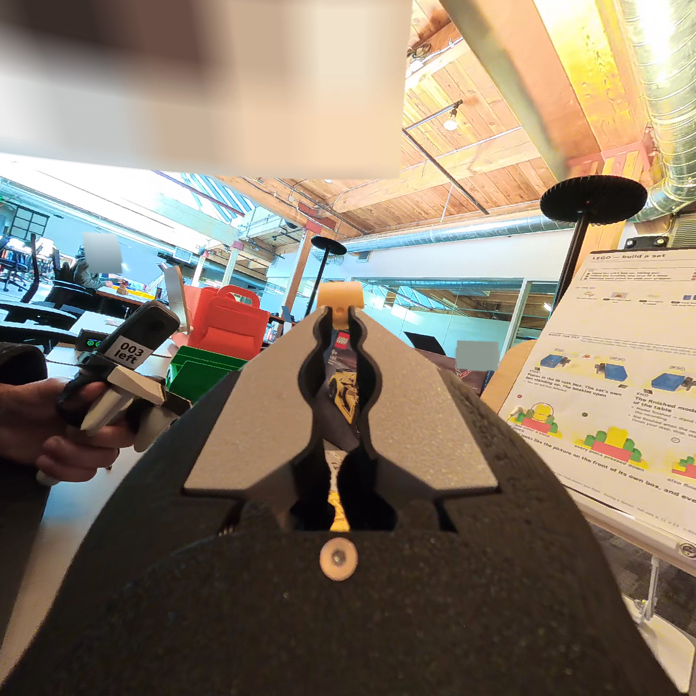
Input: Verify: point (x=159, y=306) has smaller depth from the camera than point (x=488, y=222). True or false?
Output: true
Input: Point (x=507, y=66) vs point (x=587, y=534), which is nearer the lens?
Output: point (x=587, y=534)
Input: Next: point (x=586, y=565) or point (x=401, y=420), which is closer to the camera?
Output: point (x=586, y=565)
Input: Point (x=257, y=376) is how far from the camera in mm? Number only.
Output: 93
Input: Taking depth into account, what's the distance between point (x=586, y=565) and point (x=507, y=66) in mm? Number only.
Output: 2614
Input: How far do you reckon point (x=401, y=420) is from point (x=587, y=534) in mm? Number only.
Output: 40
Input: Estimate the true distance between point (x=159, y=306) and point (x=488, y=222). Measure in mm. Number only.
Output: 3832
